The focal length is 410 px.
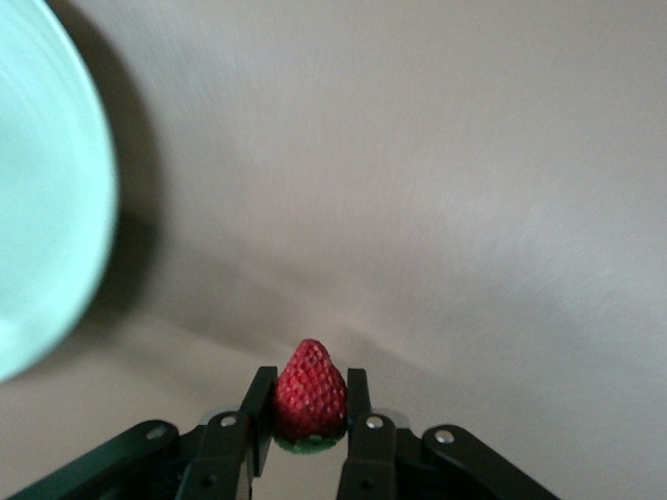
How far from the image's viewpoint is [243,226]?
187mm

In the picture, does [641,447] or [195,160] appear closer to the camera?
[195,160]

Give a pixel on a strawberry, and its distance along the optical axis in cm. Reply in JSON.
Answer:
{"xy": [309, 390], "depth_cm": 13.8}

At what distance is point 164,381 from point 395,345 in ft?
0.388

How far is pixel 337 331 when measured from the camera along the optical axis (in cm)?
20.0

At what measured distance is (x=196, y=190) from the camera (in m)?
0.183

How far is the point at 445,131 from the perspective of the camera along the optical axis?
180 millimetres

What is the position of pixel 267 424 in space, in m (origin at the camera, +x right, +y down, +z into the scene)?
(-0.024, 0.059, 0.139)

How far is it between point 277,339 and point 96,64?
5.76 inches

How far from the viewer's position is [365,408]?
0.426 feet

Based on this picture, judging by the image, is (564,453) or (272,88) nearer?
(272,88)

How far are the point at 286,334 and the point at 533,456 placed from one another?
0.150 meters

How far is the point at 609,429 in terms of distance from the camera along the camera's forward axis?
0.704 feet

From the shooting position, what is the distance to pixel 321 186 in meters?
0.184

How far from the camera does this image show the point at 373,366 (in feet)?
0.669

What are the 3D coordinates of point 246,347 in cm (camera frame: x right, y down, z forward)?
(-4.5, 4.6, 20.0)

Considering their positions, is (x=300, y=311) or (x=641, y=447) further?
(x=641, y=447)

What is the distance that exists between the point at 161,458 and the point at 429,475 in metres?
0.070
